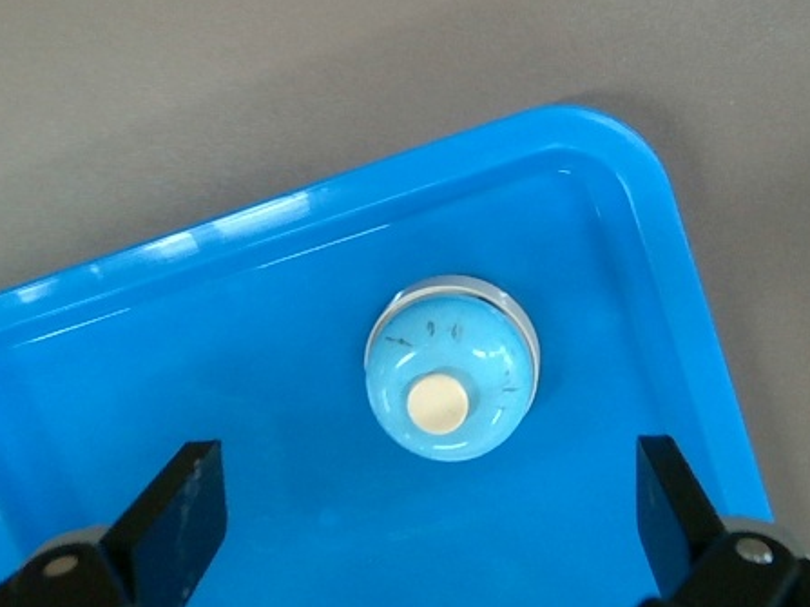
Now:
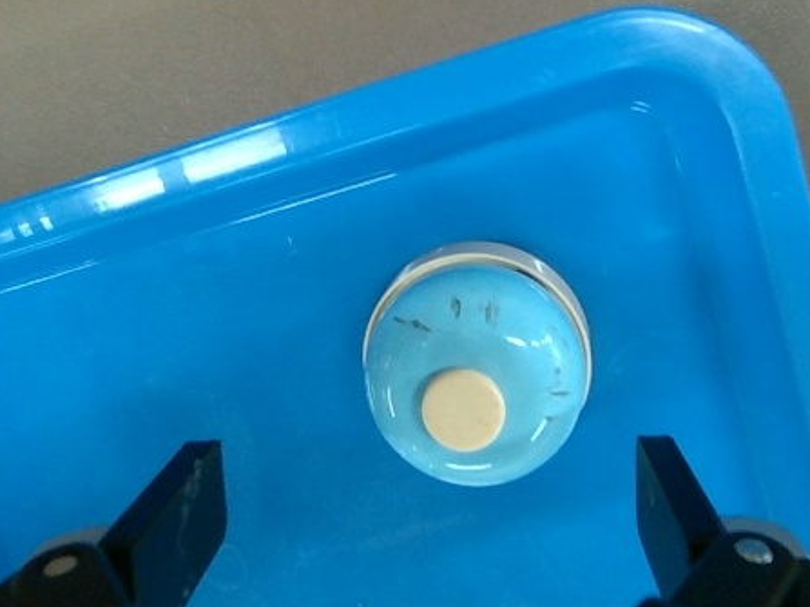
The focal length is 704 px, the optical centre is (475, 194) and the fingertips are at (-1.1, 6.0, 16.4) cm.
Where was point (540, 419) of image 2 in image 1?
[496, 409]
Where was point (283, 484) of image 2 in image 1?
[303, 467]
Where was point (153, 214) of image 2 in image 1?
[195, 267]
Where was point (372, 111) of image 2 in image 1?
[365, 186]
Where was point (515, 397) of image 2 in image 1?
[475, 394]
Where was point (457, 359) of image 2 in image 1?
[432, 367]
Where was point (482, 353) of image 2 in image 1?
[451, 362]
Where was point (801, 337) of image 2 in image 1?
[684, 342]
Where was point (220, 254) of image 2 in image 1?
[247, 293]
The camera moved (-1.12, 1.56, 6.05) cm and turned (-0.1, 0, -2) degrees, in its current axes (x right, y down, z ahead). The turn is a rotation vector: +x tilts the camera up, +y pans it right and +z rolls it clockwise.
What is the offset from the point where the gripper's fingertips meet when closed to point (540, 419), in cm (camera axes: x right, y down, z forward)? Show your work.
In image 1: (496, 409)
Lens distortion: small
Without the rotation = (496, 409) rotated by (0.1, 0, 2) degrees = (488, 408)
Parallax in x = 488 - 540 = -52 px
Pixels from centre = 488 - 475 = 13 px
Depth = (focal length * move right - pixels from centre * move ahead) / parallax = (704 * (-1.12) - 13 * 6.05) / (-52) = (-788.48 - 78.65) / (-52) = -867.13 / (-52) = 16.7 cm
Right of the camera = (x - centre x) * depth / focal length = (540 - 475) * 16.7 / 704 = 1.5 cm
Down from the camera = (y - centre y) * depth / focal length = (419 - 194) * 16.7 / 704 = 5.3 cm
From the fingertips = (right, down, depth) - fingertips = (1.5, 5.3, 16.7) - (-1.1, 6.0, 16.4) = (2.6, -0.7, 0.3) cm
If I closed now, would that point be between the fingertips? maybe
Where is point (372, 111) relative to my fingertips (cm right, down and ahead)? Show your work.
In image 1: (365, 186)
Lens distortion: small
Without the rotation = (365, 186) rotated by (0.1, 0, 2) degrees = (365, 181)
Parallax in y = 181 - 111 = 70 px
Pixels from centre = 181 - 194 = -13 px
Depth = (focal length * move down - pixels from centre * move ahead) / parallax = (704 * 1.56 - (-13) * 6.05) / 70 = (1098.24 - (-78.65)) / 70 = 1176.89 / 70 = 16.8 cm
Right of the camera = (x - centre x) * depth / focal length = (372 - 475) * 16.8 / 704 = -2.5 cm
Down from the camera = (y - centre y) * depth / focal length = (111 - 194) * 16.8 / 704 = -2.0 cm
From the fingertips = (right, down, depth) - fingertips = (-2.5, -2.0, 16.8) - (-1.1, 6.0, 16.4) = (-1.4, -8.0, 0.4) cm
If I closed now, would that point be between the fingertips? no
